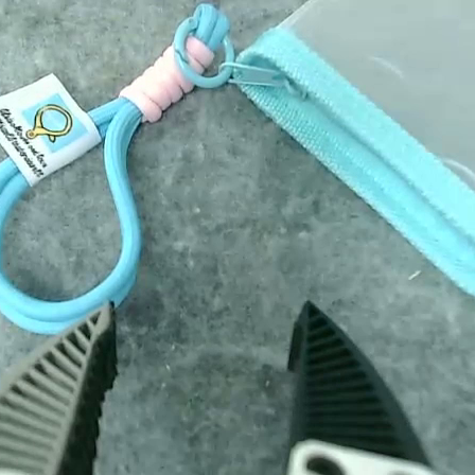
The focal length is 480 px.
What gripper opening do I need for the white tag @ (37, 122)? Looks like 2.9cm.
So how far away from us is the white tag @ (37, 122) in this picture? I'd estimate 16.6cm.
